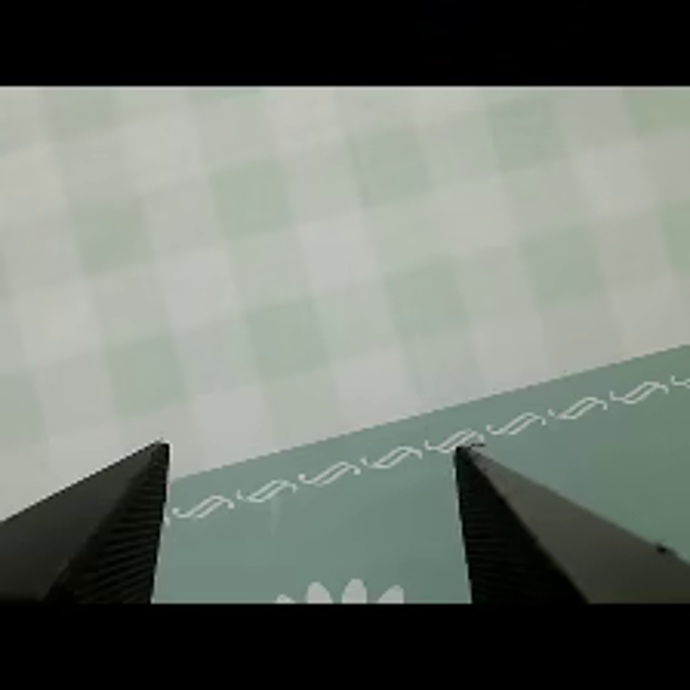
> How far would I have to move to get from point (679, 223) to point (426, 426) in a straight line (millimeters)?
181
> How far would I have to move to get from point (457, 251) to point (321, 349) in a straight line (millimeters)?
92
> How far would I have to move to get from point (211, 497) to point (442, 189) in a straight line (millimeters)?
210
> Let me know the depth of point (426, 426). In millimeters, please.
400
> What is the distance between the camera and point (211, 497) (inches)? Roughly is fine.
16
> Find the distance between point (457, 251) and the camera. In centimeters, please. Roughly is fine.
41
